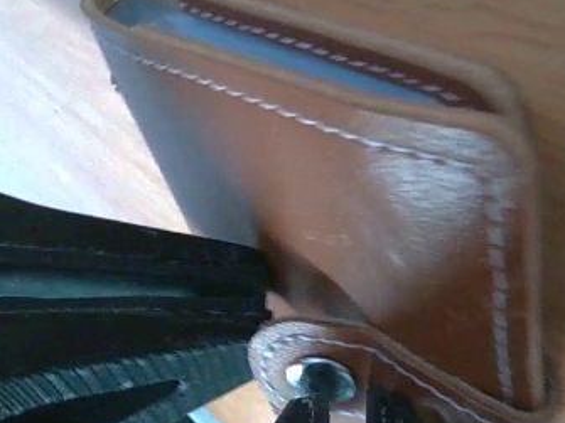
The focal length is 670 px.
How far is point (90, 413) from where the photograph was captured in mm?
107

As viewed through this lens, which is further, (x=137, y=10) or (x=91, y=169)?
(x=91, y=169)

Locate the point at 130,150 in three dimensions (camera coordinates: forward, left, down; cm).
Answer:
(17.5, 3.9, -1.6)

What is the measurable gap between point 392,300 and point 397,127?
2.7 cm

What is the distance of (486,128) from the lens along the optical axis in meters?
0.060

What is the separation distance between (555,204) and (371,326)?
0.033m

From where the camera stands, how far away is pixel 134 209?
0.213 m

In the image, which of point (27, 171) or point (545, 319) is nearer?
point (545, 319)

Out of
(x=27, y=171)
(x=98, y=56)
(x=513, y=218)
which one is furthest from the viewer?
(x=27, y=171)

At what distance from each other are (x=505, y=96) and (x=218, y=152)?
1.79 inches

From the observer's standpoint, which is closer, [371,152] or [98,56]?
[371,152]

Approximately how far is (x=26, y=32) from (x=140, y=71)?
10.1 centimetres

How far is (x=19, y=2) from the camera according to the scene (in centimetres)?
17.1

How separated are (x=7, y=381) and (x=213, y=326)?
0.027 m

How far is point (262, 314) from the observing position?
0.101m

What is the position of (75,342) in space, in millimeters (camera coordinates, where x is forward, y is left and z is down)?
(87, 26, 17)

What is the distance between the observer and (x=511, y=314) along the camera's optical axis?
71 millimetres

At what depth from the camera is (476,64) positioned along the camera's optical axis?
65 millimetres

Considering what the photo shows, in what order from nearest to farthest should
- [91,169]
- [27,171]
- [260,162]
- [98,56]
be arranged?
1. [260,162]
2. [98,56]
3. [91,169]
4. [27,171]

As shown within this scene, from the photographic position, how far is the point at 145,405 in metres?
0.104

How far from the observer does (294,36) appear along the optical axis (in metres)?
0.083

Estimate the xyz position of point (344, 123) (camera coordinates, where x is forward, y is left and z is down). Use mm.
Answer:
(70, -7, -9)
